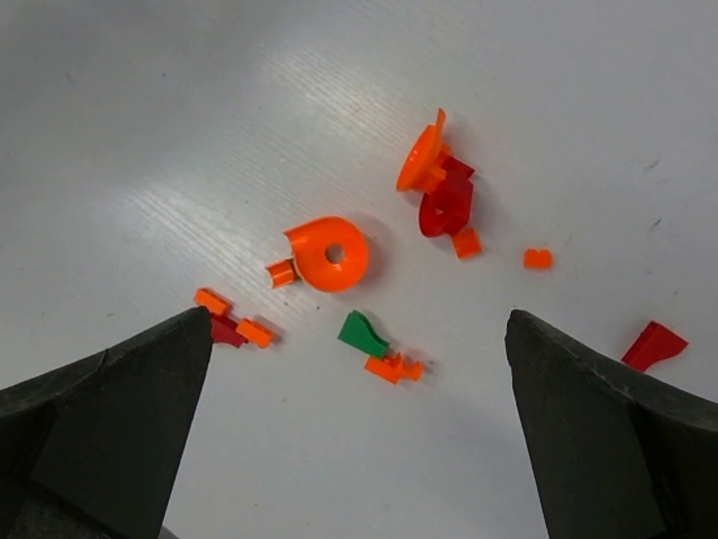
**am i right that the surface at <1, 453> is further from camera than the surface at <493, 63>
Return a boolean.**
false

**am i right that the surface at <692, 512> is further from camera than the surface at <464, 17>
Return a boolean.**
false

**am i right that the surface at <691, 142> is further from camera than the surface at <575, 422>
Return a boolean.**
true

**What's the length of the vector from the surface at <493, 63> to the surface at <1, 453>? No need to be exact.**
roughly 13in

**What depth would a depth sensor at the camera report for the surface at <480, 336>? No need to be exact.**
13in from the camera.

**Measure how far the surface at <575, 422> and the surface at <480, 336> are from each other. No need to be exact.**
About 9in.

